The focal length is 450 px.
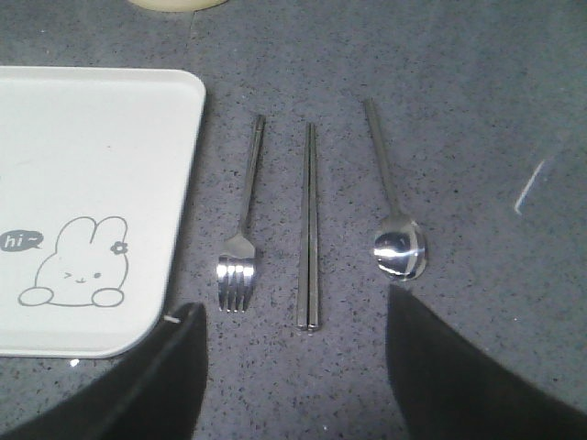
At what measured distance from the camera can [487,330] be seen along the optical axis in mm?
286

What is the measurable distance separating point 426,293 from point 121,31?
0.397 metres

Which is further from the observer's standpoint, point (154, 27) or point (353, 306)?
point (154, 27)

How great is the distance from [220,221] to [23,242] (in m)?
0.138

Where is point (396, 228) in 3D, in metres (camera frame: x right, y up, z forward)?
(0.077, -0.014, 0.328)

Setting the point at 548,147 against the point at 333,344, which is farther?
the point at 548,147

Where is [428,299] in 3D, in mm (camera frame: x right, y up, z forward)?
(91, -59, 298)

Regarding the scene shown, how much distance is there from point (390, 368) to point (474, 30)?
0.459 metres

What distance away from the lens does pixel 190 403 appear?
0.325 feet

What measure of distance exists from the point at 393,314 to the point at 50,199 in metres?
0.313

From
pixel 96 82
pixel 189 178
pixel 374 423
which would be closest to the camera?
pixel 374 423

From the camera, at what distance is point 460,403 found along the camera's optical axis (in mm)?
73

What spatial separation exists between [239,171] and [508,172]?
0.702ft

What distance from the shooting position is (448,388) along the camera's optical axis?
0.079 metres

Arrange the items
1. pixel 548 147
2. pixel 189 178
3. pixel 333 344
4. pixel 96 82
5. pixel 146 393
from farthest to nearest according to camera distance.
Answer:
pixel 96 82
pixel 548 147
pixel 189 178
pixel 333 344
pixel 146 393

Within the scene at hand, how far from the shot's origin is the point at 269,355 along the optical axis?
277 millimetres

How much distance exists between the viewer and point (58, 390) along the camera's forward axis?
0.265 meters

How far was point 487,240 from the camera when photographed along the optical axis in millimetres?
325

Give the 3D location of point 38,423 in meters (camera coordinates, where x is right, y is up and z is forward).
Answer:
(-0.036, -0.031, 0.066)

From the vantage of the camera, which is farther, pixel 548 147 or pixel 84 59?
pixel 84 59

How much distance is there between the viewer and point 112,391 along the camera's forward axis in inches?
2.92

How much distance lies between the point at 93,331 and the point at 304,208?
163 mm

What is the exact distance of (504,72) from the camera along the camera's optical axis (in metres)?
0.435
